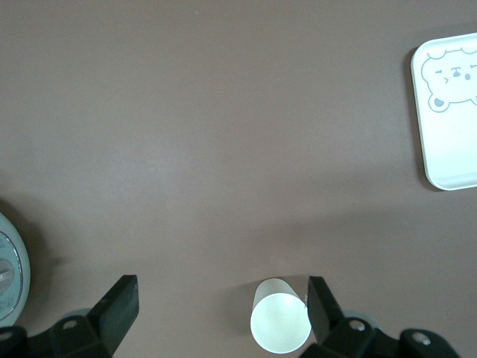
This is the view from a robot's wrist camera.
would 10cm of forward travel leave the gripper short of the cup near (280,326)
yes
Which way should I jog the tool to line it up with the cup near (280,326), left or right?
right
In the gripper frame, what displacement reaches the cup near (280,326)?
right: 6.0cm, down: 13.6cm, forward: 18.8cm
